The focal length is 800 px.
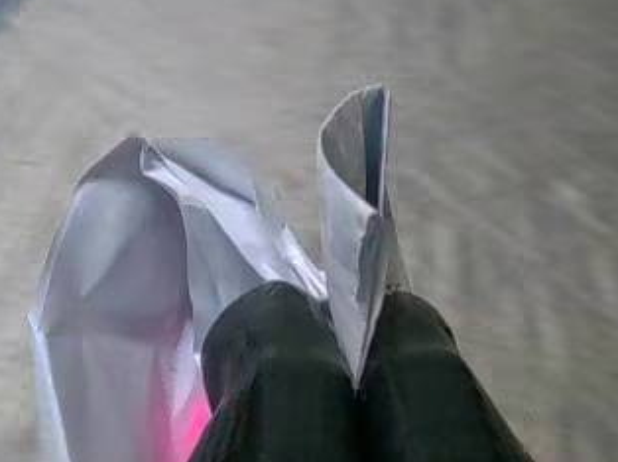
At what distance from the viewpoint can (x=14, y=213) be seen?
24.95 inches

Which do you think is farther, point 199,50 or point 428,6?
point 428,6

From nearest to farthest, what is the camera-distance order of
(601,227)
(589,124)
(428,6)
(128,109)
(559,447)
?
1. (559,447)
2. (601,227)
3. (128,109)
4. (589,124)
5. (428,6)

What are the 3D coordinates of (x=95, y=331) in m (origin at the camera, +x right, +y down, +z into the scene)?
(-0.035, 0.017, 0.129)

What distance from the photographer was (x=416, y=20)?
1004 mm

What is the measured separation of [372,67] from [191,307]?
79.7cm

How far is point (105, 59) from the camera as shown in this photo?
852 mm

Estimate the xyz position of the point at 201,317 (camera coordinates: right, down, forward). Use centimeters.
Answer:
(-1.6, 1.3, 12.0)

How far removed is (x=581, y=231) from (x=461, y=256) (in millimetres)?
123

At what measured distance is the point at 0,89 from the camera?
78.6 centimetres

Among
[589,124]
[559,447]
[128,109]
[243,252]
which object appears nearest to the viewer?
[243,252]

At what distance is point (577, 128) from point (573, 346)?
333 mm

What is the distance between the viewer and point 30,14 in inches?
36.16

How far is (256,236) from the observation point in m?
0.116

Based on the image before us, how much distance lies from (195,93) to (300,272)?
731mm

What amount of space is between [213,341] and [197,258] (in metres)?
0.029

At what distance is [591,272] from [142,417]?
582 mm

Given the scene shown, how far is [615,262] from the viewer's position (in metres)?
0.669

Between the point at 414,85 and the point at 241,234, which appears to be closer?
the point at 241,234

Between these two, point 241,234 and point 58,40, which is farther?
point 58,40

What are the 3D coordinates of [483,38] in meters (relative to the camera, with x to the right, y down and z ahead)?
(0.207, -0.228, 0.988)

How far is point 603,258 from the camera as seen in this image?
0.669 meters

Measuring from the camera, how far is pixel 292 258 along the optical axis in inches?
4.35
